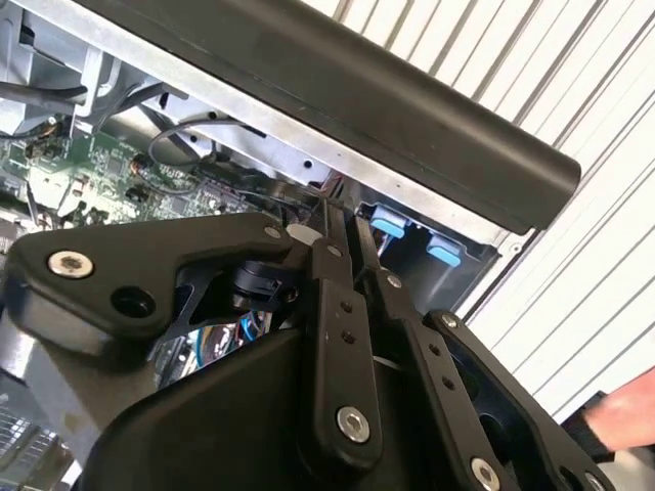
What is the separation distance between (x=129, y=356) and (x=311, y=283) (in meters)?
0.05

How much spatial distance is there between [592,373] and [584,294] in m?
0.11

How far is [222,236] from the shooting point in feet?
0.33

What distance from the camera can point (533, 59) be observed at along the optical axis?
0.29m

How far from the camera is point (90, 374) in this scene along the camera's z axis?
6.5cm

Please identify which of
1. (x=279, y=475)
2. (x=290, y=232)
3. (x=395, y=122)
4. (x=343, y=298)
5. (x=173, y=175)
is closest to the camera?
(x=279, y=475)

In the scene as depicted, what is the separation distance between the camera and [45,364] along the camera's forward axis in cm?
6.4

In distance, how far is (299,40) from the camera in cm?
15.1

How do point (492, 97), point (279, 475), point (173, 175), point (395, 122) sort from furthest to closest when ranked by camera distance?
point (173, 175) → point (492, 97) → point (395, 122) → point (279, 475)

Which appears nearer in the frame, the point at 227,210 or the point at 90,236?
the point at 90,236

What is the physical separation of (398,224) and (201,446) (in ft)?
0.49

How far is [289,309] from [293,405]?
0.129ft

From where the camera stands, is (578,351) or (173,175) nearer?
(173,175)

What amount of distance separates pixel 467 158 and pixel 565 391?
38.4cm

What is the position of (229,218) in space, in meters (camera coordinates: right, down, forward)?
(-0.026, -0.007, 0.110)

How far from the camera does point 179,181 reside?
13.26 inches

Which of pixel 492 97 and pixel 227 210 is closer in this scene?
pixel 492 97

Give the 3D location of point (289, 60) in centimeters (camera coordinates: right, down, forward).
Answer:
(-1.4, -7.0, 15.4)

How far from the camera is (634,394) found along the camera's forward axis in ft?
1.82

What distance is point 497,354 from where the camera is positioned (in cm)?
40.9

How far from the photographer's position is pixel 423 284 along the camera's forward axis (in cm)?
24.8

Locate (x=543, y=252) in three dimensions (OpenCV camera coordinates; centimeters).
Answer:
(19.3, 0.8, 35.8)

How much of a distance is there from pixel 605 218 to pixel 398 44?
22.6cm
